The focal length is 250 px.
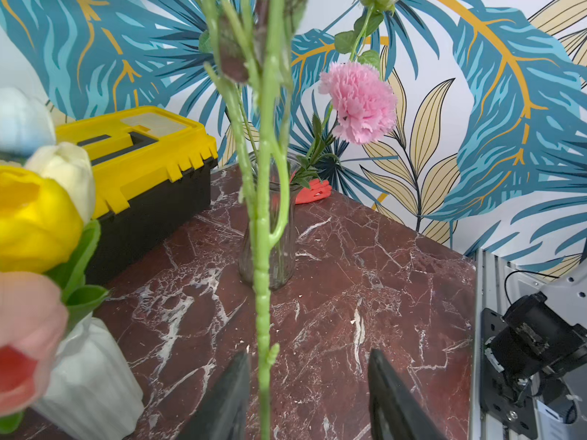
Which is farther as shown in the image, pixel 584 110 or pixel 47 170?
pixel 584 110

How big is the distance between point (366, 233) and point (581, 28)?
51.9cm

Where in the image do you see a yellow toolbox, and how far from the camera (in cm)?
(138, 152), 38.2 cm

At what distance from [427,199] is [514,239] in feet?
0.73

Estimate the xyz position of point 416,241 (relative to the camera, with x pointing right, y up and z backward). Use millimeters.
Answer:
(326, -52, -633)

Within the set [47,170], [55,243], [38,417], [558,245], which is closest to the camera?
[55,243]

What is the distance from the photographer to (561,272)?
566 mm

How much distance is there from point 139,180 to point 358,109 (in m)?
0.34

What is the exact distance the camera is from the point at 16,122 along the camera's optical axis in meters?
0.15

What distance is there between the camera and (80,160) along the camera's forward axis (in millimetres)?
133

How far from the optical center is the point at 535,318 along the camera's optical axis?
0.32 meters

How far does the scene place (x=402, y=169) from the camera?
67.9cm

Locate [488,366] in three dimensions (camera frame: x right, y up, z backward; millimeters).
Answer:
(326, -228, -391)

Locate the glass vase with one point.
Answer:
(283,258)

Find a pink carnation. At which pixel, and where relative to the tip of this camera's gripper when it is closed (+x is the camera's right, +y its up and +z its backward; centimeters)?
(359, 103), offset (4.6, 13.4, -9.2)

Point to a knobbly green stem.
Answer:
[262,304]

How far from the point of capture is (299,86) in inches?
29.95

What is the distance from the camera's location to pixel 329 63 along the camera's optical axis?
679 millimetres

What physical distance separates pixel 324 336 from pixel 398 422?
1.199 feet

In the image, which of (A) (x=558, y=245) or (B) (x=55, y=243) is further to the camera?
(A) (x=558, y=245)

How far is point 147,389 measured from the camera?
0.32 metres
